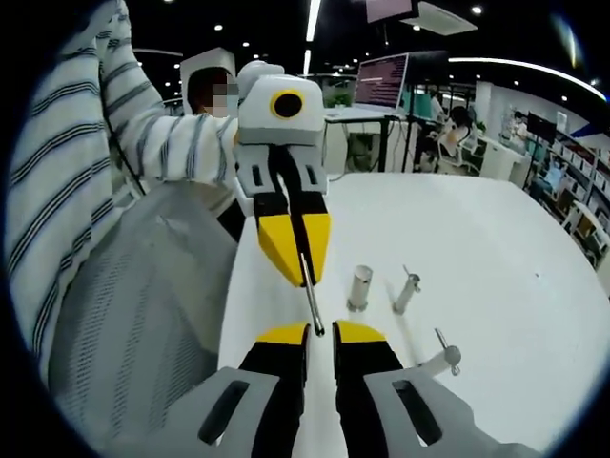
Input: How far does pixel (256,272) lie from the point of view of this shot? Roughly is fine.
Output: That's 28 cm.
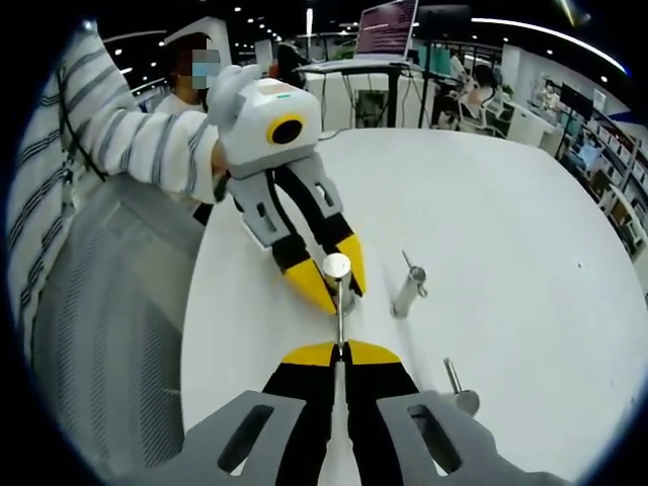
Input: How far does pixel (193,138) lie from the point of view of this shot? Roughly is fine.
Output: That's 16 cm.
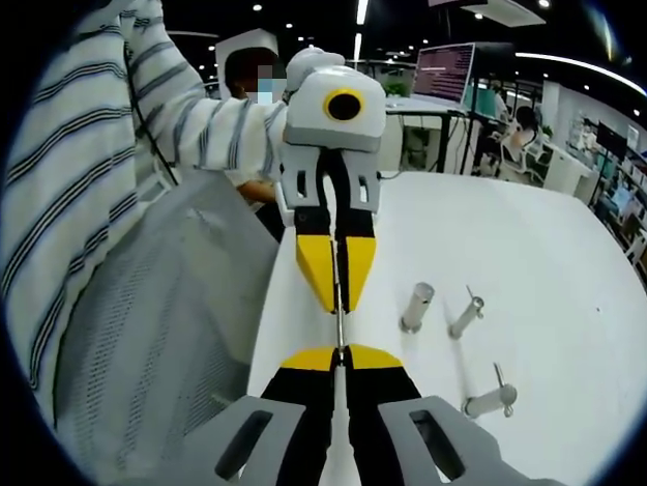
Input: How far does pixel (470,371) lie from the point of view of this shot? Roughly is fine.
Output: That's 16 cm.
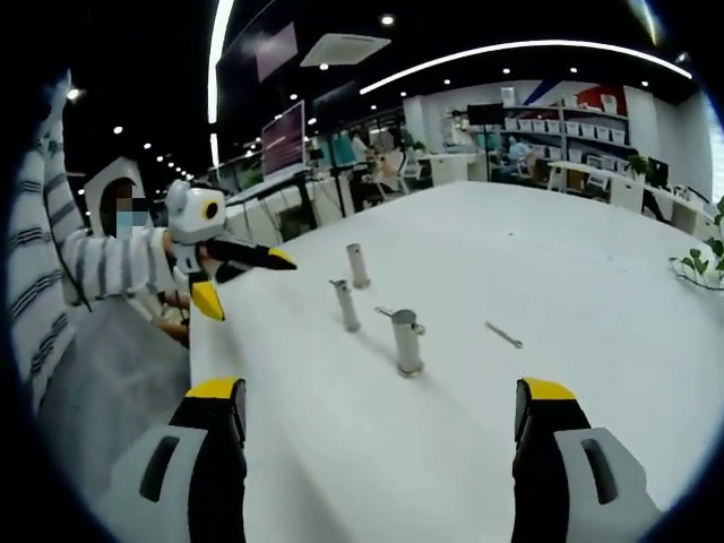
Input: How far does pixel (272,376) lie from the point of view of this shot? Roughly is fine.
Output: That's 22 cm.
